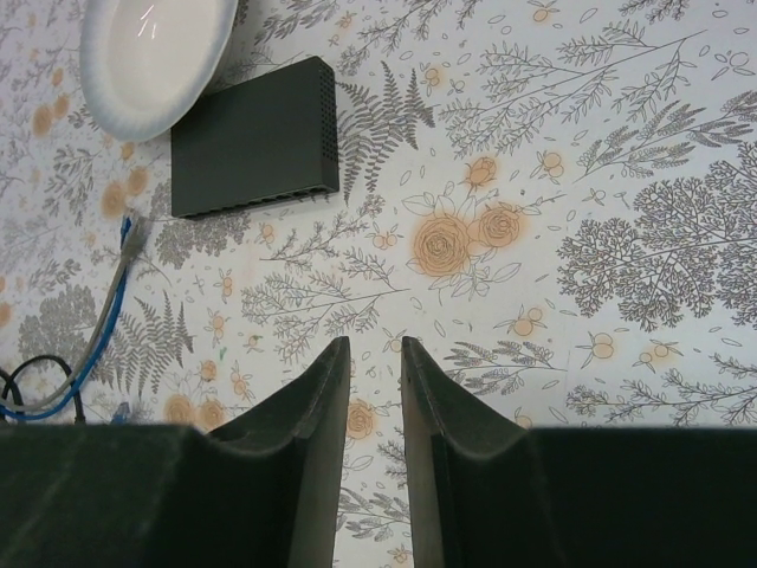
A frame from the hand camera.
The left-right offset of the white bowl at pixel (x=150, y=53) with respect to the end effector is 8.8 inches left.
